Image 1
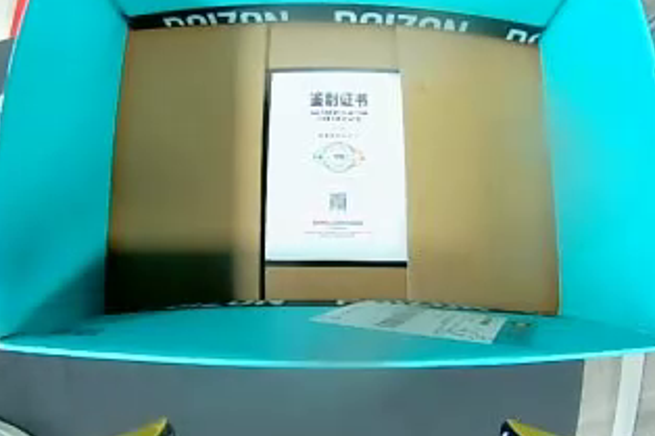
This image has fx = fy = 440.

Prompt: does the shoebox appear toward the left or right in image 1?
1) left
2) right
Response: 1)

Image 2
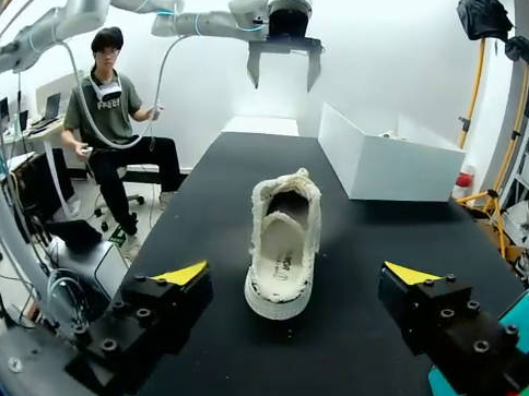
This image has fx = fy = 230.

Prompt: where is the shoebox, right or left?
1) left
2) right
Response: 2)

